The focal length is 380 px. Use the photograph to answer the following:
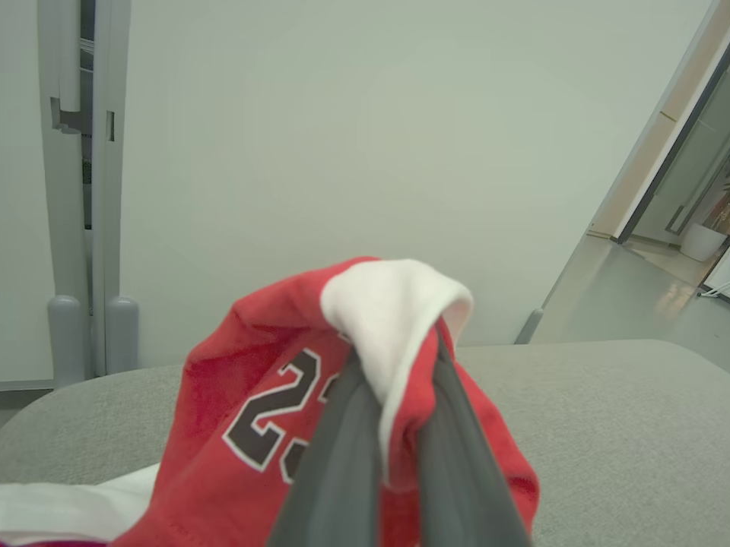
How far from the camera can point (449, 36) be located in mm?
532

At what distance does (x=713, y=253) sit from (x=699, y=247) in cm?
15.7

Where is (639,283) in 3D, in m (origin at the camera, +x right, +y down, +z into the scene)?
(2.055, 0.078, 2.649)

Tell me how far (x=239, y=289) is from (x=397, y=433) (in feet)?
1.94

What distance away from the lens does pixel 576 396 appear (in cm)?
44.2

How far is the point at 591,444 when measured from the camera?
0.37 meters

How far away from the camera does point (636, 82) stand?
71.0cm

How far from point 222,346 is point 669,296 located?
3.33 meters

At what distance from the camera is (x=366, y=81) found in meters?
0.53

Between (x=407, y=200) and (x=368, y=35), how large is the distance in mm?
259

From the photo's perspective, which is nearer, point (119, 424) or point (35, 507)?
point (35, 507)

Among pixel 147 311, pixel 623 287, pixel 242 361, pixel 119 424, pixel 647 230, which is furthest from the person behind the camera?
pixel 647 230

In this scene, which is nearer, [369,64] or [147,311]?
[369,64]

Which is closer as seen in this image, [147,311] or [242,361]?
[242,361]

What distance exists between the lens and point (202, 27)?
0.43 m

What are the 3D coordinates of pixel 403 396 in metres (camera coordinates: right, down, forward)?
(0.007, 0.023, 0.069)

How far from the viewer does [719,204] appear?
3706 millimetres

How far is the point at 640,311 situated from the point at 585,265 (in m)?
0.57

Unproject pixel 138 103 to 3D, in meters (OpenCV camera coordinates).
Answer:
(-0.268, -0.202, 0.446)

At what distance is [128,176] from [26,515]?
1.442ft

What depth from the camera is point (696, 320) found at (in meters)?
2.27

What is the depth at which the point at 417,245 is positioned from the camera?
27.95 inches

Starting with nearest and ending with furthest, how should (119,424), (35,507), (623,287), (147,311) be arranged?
(35,507)
(119,424)
(147,311)
(623,287)
